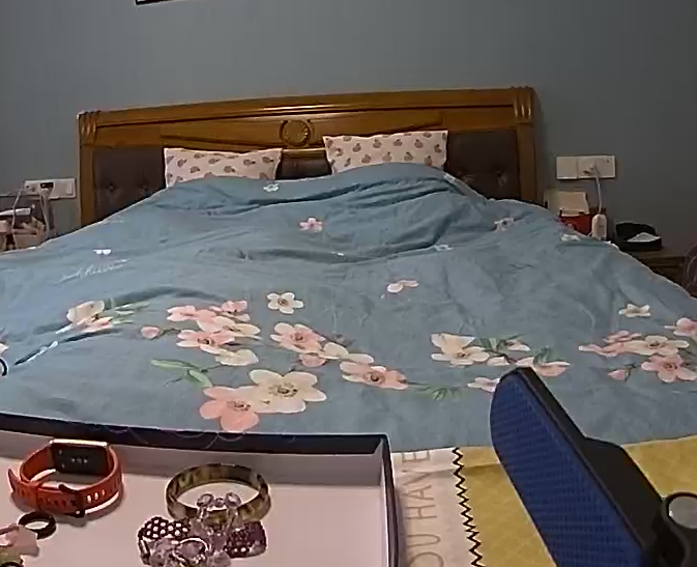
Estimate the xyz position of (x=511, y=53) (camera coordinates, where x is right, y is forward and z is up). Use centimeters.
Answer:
(66.0, 231.7, 86.6)

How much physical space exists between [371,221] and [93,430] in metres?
1.505

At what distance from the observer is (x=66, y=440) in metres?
0.385

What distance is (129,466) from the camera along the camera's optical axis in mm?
397

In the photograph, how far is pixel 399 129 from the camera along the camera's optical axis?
7.559ft

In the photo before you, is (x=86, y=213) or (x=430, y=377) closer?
(x=430, y=377)

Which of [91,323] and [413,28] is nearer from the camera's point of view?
[91,323]

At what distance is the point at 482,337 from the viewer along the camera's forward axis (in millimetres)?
983

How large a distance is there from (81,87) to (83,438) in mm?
2430

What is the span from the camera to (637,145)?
2.367 m

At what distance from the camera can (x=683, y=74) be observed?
7.499 feet

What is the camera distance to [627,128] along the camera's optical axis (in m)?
2.352

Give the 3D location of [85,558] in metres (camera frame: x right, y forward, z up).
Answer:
(-0.134, 0.302, -0.154)

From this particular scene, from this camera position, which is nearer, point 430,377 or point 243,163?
point 430,377

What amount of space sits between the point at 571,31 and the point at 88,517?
247.0cm

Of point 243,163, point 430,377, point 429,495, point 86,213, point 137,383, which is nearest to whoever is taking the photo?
point 429,495

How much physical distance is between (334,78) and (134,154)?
2.783 feet

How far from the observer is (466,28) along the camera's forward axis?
2303 mm

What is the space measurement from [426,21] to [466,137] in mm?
491

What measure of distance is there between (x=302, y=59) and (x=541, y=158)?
3.329 feet

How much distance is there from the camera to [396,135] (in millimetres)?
2206

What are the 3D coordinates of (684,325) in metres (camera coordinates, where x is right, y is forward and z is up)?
(0.535, 0.909, -0.080)

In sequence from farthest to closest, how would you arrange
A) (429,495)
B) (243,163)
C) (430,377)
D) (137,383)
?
(243,163), (430,377), (137,383), (429,495)
